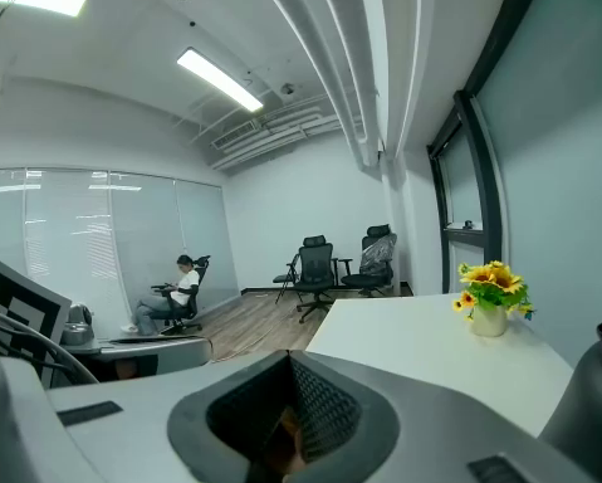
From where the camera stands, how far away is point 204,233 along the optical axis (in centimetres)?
329.7

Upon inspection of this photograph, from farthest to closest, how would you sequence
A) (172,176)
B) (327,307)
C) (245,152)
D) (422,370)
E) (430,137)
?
(245,152) > (172,176) > (327,307) > (430,137) > (422,370)

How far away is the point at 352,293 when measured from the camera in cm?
300.5

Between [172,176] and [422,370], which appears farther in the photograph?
[172,176]

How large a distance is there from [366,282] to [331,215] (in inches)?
57.11

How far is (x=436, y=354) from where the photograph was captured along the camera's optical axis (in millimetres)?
328

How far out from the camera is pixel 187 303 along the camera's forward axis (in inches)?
87.00

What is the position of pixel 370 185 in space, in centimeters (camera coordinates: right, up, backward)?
(112.4, 92.0, -298.3)

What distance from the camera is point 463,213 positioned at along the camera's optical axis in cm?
134.8

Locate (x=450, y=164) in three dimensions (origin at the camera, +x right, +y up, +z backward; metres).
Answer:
(1.328, 0.710, -1.414)

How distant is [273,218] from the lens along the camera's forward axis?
3.601 meters

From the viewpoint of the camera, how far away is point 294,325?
87.75 inches

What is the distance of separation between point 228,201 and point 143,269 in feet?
7.360

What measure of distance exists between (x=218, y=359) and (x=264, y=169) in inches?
130.11

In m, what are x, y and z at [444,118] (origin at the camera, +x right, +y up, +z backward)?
(1.085, 0.948, -1.138)

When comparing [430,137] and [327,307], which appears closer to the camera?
[430,137]

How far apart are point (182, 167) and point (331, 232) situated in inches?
113.84

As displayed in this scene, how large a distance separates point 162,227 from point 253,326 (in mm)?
2066

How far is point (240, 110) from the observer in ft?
9.505

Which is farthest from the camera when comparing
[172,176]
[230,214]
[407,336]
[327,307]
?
[230,214]

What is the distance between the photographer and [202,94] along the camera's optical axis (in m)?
2.373

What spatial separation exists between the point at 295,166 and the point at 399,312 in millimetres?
3281

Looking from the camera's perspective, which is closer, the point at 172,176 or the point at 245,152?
the point at 172,176
